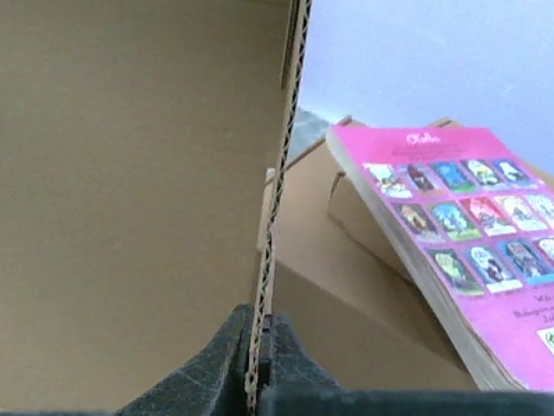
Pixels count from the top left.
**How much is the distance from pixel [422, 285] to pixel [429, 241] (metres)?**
0.026

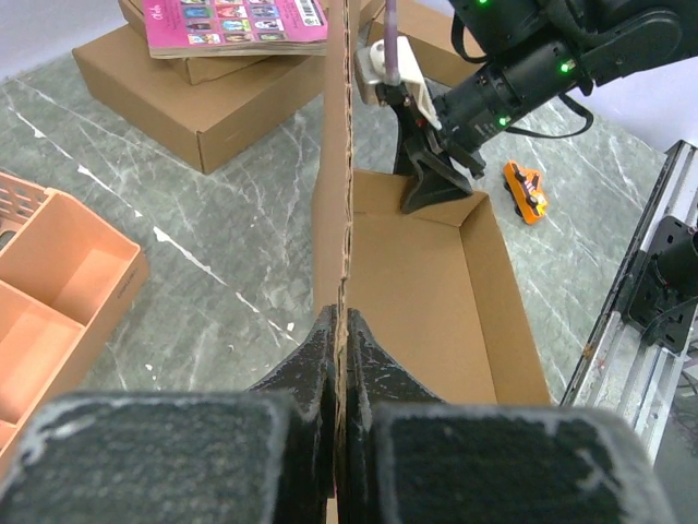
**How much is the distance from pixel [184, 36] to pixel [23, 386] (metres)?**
0.357

